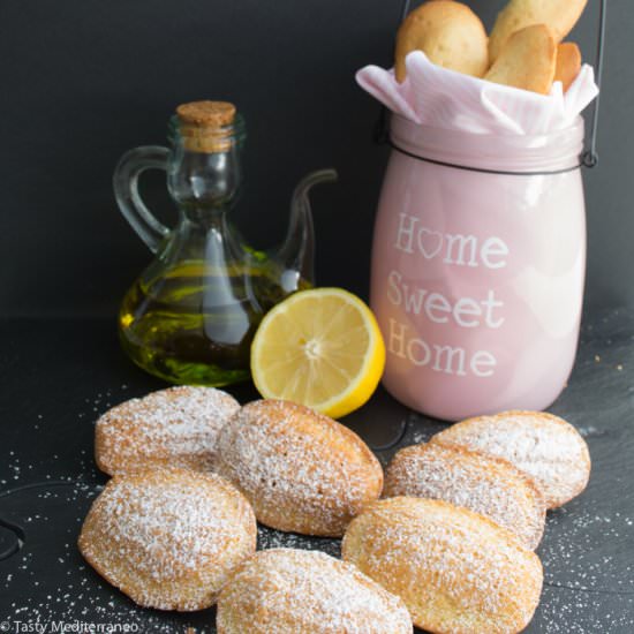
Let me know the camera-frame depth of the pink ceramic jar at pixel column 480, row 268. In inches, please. 28.2in, roughly.
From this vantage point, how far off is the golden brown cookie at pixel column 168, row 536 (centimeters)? I'd estimate 62.5cm.
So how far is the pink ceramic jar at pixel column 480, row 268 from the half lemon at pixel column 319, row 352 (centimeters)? Around 9.5cm.
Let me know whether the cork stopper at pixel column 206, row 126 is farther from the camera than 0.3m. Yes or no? Yes
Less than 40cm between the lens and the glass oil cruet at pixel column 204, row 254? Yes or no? No
